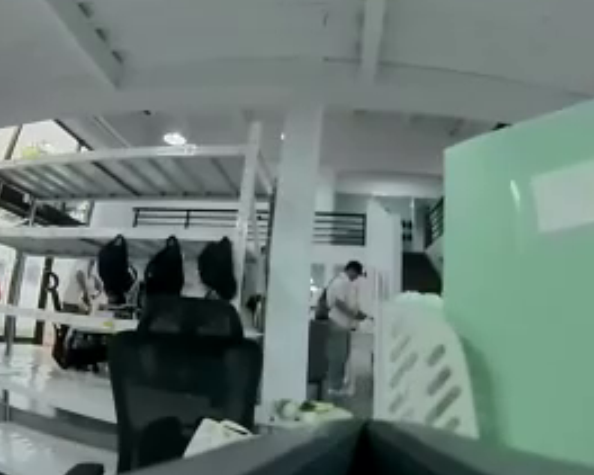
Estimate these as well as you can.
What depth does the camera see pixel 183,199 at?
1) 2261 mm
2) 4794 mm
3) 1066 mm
1)
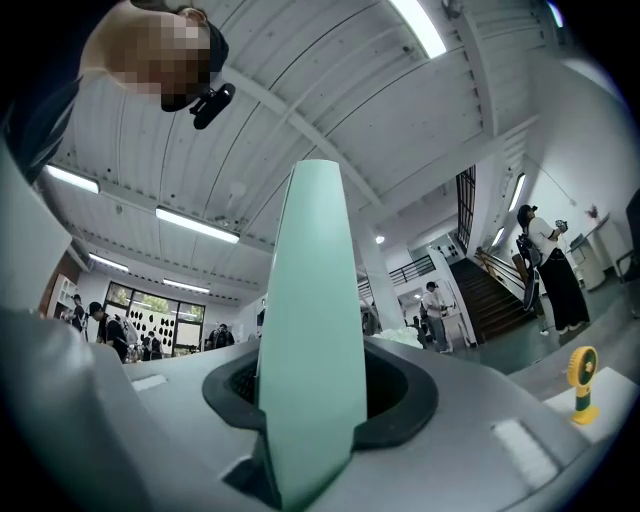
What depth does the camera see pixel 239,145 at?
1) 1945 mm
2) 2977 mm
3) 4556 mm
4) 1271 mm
4)
